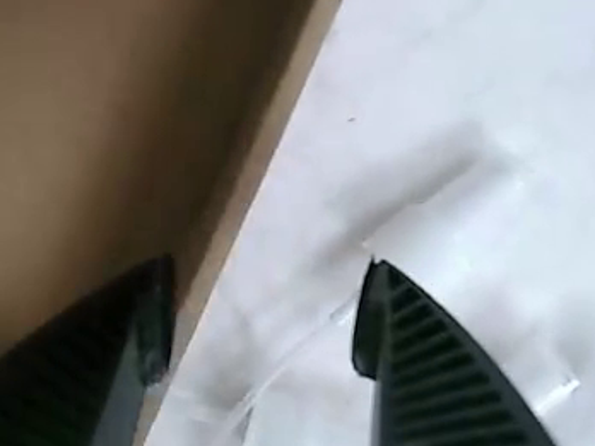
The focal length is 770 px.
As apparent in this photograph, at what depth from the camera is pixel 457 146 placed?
19.7 centimetres

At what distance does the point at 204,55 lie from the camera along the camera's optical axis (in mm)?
185

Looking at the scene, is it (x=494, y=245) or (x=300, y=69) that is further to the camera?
(x=494, y=245)

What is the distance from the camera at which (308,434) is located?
0.210 m

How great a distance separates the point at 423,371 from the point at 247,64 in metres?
0.101

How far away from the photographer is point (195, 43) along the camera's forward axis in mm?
185

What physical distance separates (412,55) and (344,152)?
0.029m

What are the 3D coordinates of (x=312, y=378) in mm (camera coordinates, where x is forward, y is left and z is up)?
(206, -4, -41)

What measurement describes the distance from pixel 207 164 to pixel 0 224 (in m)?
0.055

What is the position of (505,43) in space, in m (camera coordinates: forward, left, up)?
(0.193, -0.050, 0.044)

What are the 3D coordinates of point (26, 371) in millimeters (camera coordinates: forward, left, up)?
(104, 37, -21)

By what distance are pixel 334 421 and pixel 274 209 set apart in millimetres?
60

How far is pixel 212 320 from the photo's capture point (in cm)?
20.1

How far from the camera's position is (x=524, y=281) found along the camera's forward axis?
0.675ft

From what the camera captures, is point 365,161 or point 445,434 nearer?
point 445,434

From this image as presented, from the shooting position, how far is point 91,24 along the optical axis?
0.597 feet

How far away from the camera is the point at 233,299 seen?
0.200 meters

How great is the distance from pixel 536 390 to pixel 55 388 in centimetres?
14.7

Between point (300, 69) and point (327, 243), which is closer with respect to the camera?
point (300, 69)

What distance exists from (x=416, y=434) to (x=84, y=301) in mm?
57

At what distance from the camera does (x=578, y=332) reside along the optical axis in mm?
210
